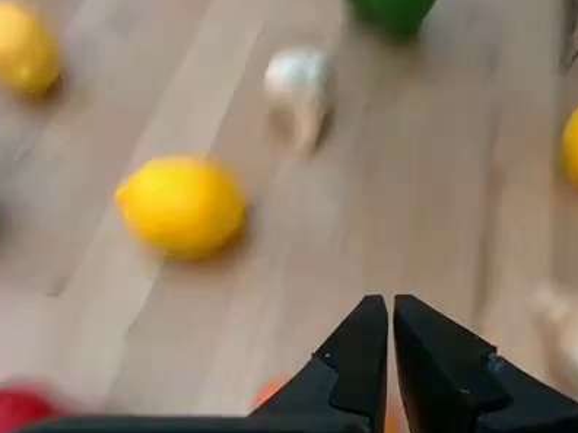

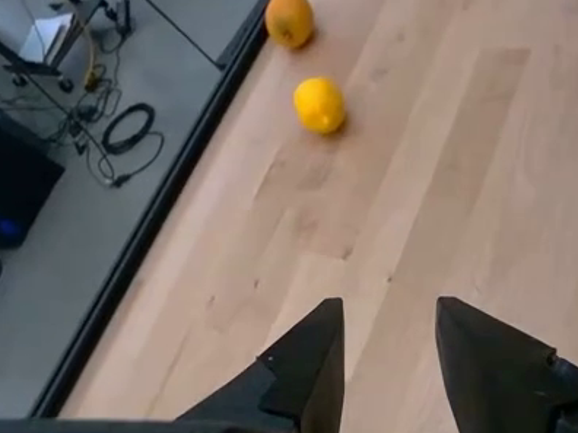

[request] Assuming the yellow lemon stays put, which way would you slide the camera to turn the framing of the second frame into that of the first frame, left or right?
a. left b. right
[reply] b
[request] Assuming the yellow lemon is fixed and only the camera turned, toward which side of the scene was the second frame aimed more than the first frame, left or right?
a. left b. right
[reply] a
